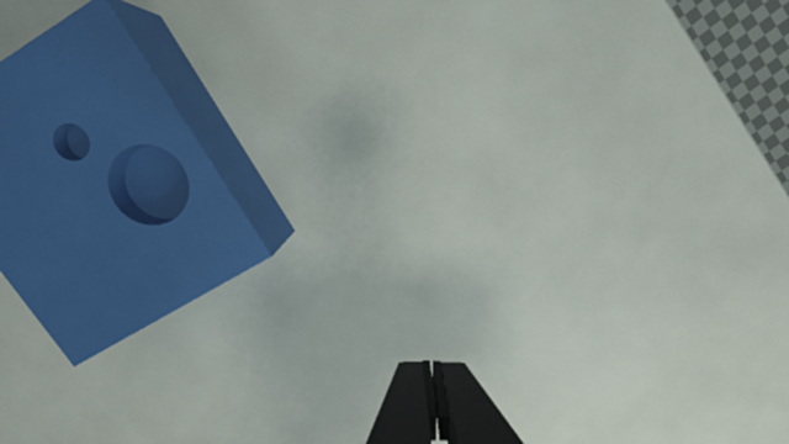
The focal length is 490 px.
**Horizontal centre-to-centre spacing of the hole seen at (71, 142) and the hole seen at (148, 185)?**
34mm

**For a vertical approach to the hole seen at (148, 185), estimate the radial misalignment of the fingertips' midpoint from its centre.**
121mm

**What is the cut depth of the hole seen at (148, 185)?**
12mm

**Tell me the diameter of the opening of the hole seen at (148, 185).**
33mm

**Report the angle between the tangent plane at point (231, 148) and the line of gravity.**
0°

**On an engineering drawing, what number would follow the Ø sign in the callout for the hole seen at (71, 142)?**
15mm

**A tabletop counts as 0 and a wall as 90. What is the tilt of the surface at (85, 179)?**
0°

